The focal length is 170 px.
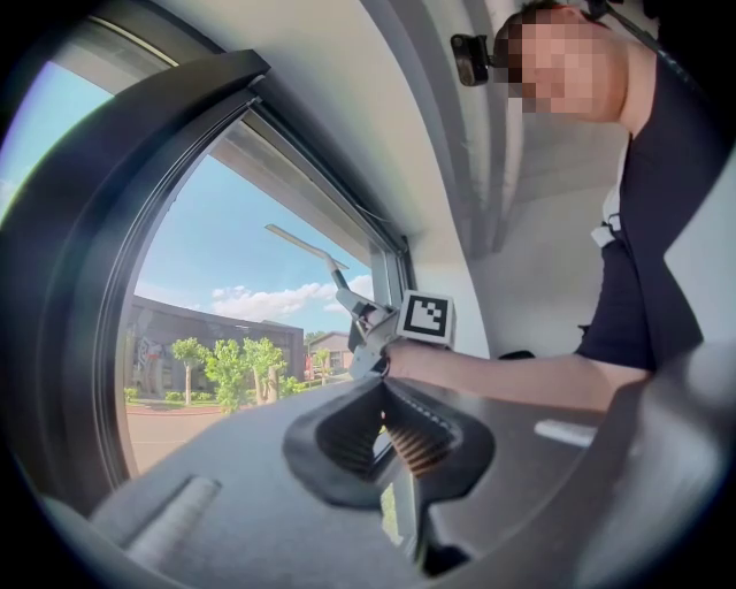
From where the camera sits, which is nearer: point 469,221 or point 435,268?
point 435,268

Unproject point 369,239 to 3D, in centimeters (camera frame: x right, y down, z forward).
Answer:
(-2.8, -22.6, 73.3)

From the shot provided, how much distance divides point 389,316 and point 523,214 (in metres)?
1.931

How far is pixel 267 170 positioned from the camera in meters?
0.362

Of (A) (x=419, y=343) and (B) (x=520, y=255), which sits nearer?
(A) (x=419, y=343)

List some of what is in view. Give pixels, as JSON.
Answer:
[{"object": "squeegee", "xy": [303, 246]}]

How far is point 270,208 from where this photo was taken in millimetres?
411

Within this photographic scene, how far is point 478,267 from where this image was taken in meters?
1.446

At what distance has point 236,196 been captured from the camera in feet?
1.053

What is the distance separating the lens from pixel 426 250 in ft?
2.648

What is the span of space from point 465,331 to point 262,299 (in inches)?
27.20

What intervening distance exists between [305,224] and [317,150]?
0.802 feet

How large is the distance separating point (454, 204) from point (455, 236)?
13.15 inches

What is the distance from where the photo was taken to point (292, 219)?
1.580ft

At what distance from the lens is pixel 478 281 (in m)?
1.422

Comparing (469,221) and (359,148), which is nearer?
(359,148)

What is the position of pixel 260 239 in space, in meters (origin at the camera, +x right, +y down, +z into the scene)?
(-0.292, -0.132, 0.383)

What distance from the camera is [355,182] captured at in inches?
18.18
